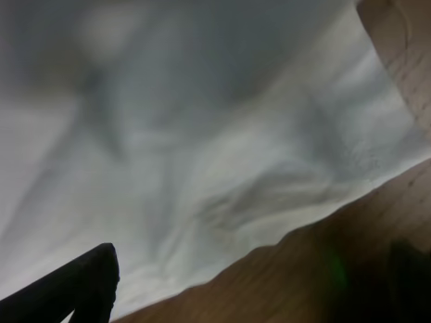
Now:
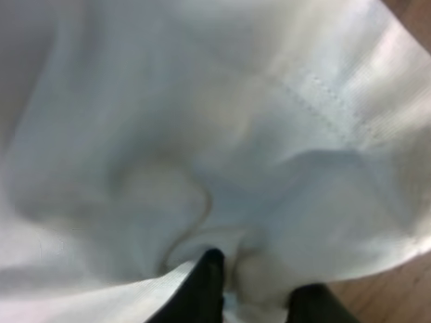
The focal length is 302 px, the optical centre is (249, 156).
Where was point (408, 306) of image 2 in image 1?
[401, 204]
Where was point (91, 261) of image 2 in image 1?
[164, 145]
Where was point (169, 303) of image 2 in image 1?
on the gripper
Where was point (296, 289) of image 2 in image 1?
on the gripper
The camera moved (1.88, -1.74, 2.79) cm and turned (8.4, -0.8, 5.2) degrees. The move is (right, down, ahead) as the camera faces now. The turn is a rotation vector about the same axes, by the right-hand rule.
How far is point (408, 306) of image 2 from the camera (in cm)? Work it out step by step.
Same point in image 1: (401, 204)
Lens distortion: small
With the camera's turn undone = (401, 204) rotated by (-8.4, 0.8, -5.2) degrees = (417, 236)
Disparity in y = 236 - 306 = -70 px
Pixels from centre = 236 - 156 = 80 px
Depth = (focal length * move down - pixels from centre * move ahead) / disparity = (302 * (-1.74) - 80 * 2.79) / (-70) = (-525.48 - 223.2) / (-70) = -748.68 / (-70) = 10.7 cm
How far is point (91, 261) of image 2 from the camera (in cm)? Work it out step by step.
Same point in image 1: (164, 145)
Lens distortion: small
With the camera's turn undone = (164, 145) rotated by (-8.4, 0.8, -5.2) degrees = (169, 197)
Disparity in x = 169 - 91 = 78 px
Pixels from centre = 169 - 249 = -80 px
Depth = (focal length * move right - pixels from centre * move ahead) / disparity = (302 * 1.88 - (-80) * 2.79) / 78 = (567.76 - (-223.2)) / 78 = 790.96 / 78 = 10.1 cm
